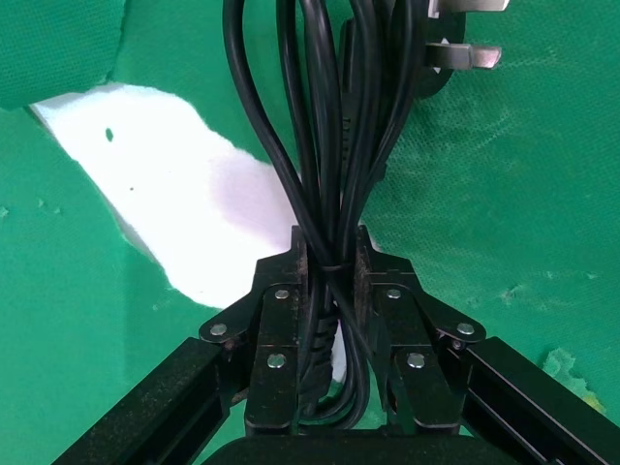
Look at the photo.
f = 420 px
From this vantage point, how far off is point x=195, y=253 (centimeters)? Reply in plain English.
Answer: Relative to the camera, point x=195, y=253 sits at a depth of 19.7 centimeters.
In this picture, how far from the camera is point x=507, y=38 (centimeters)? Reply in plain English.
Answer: The range from the camera to point x=507, y=38 is 14.5 centimeters.
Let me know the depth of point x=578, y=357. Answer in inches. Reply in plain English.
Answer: The z-distance from the camera to point x=578, y=357 is 7.2 inches.
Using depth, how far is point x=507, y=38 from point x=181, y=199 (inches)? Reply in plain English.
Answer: Taking depth into account, point x=507, y=38 and point x=181, y=199 are 5.6 inches apart.
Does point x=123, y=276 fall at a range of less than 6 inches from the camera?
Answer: No
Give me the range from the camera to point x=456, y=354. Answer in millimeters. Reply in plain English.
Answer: Point x=456, y=354 appears at a camera distance of 110 millimeters.
